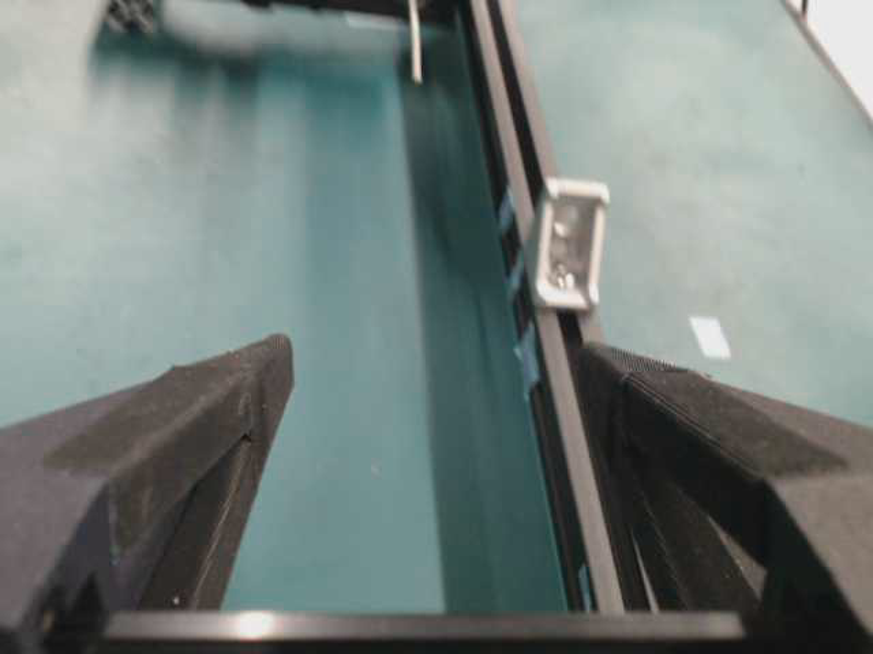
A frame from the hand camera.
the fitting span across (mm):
22
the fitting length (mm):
38
